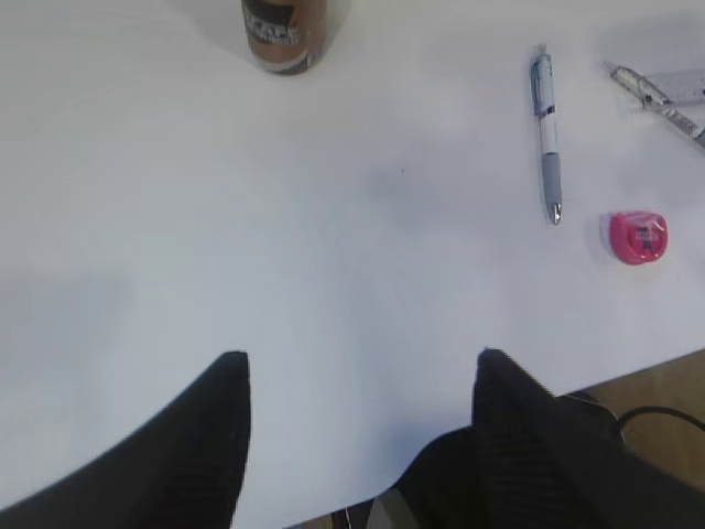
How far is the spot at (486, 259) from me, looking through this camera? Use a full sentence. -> The distance from the camera to the spot at (486, 259) is 40.4 centimeters.
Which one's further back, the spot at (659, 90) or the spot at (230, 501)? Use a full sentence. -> In terms of distance to the camera, between the spot at (659, 90) and the spot at (230, 501) the larger belongs to the spot at (659, 90).
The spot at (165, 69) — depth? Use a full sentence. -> The spot at (165, 69) lies at roughly 40.8 centimeters from the camera.
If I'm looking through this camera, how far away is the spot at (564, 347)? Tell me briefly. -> The spot at (564, 347) is at a depth of 39.7 centimeters.
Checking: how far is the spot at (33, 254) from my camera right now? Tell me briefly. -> The depth of the spot at (33, 254) is 37.4 centimeters.
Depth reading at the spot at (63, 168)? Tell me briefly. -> The depth of the spot at (63, 168) is 38.7 centimeters.
